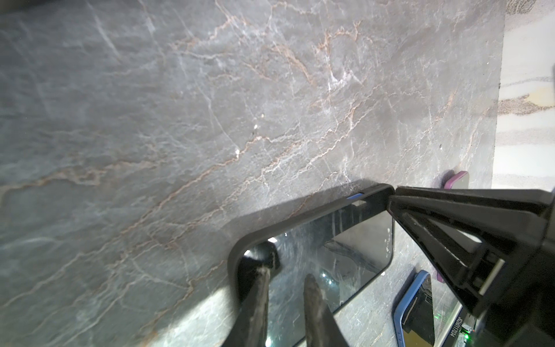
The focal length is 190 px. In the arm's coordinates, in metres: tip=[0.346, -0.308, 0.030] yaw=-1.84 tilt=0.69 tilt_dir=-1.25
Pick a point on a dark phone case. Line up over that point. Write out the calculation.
Dark phone case: at (376, 194)
Spot straight below the gripper: (270, 271)
Offset right in the picture ≈ 0.098 m
Offset up in the picture ≈ 0.027 m
Picture right, in the arm's axes = (cos(yaw), sin(yaw)) = (cos(-1.84), sin(-1.84)) = (-0.266, -0.964)
Picture up, in the arm's axes = (-sin(yaw), cos(yaw)) = (0.964, -0.266)
Move = offset right × picture right + offset up × picture up = 0.098 × (-0.266, -0.964) + 0.027 × (0.964, -0.266) = (0.000, -0.102) m
New position = tip + move = (0.346, -0.308) + (0.000, -0.102) = (0.346, -0.410) m
Distance to move = √(0.000² + (-0.102)²) = 0.102 m
Lined up before the move (within 0.02 m)? 0.102 ≥ 0.02, so no
